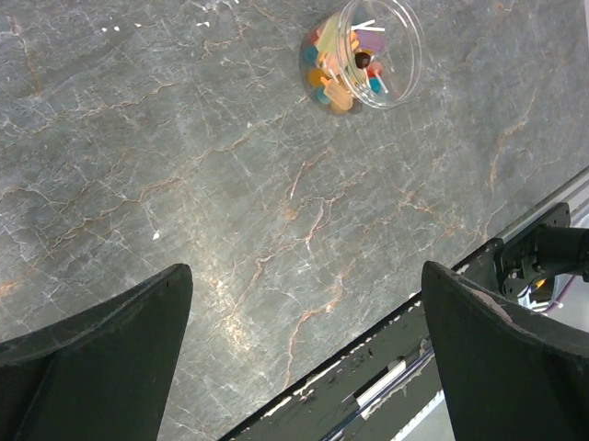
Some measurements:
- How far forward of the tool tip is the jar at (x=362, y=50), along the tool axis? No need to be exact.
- 0.24 m or so.
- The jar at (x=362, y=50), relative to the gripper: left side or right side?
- I'd say right.
